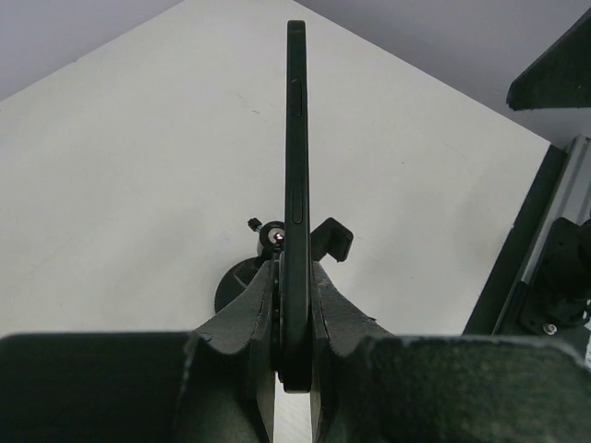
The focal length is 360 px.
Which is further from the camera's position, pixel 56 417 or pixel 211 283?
pixel 211 283

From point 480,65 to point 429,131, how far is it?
0.184 meters

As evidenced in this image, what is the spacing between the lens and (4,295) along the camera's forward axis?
0.394 m

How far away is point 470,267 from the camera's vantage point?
1.583ft

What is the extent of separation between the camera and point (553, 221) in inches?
21.02

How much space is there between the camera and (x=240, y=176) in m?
0.506

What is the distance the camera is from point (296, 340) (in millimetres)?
98

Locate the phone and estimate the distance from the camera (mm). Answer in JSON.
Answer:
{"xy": [295, 185], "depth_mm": 118}

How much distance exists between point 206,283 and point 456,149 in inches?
17.35

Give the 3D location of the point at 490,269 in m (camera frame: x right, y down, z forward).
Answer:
(0.260, 0.057, 0.484)

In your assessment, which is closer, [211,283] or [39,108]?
[211,283]

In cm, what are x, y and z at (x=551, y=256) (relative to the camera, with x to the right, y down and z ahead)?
(34.4, 3.9, 48.6)

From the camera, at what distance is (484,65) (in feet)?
2.112

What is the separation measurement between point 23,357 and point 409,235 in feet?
1.624

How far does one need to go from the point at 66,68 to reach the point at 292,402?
1.945 feet

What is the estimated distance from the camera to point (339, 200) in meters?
0.507

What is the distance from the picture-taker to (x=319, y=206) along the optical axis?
49.9 centimetres

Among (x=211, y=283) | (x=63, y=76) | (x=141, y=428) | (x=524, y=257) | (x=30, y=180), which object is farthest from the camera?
(x=63, y=76)
